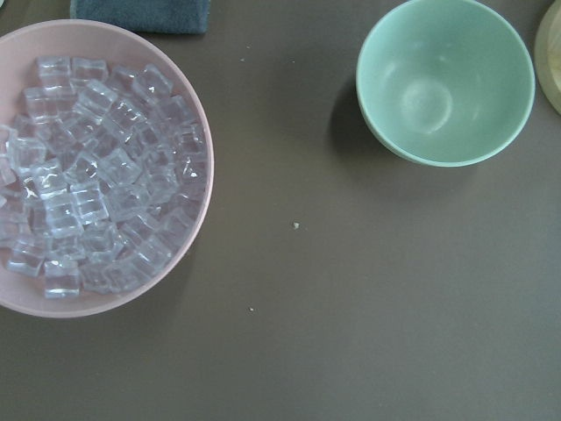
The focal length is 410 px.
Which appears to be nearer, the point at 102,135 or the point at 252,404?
the point at 102,135

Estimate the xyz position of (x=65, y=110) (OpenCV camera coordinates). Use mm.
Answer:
(-170, -78, 318)

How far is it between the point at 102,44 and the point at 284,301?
0.805 feet

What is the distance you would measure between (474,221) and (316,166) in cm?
14.5

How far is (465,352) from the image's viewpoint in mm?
344

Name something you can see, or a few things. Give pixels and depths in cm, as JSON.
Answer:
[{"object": "pale green bowl", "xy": [445, 83], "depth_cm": 35.5}]

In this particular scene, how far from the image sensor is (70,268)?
0.972ft

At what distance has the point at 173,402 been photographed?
347 millimetres

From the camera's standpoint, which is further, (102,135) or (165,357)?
(165,357)

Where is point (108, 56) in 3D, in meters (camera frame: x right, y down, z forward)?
(-0.130, -0.115, 0.304)

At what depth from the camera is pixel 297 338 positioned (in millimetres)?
349

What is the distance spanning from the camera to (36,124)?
12.47 inches

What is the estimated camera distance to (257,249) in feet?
1.17

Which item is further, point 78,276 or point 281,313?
point 281,313

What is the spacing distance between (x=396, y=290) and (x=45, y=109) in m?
0.32

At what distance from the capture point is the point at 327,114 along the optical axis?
0.36 meters

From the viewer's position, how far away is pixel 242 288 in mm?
353

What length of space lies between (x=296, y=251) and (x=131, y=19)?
0.26m
